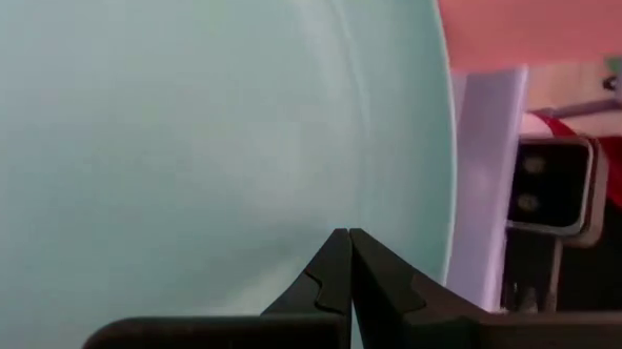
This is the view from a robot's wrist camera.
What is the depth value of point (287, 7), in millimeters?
Around 117 mm.
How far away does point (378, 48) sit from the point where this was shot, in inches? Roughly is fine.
5 in, roughly.
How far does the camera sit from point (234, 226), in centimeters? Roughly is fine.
Somewhere near 11 cm.
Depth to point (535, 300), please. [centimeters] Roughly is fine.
Its depth is about 16 cm.
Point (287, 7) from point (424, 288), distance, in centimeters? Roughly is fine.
I'd say 10 cm.
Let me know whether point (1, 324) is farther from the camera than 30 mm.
Yep.
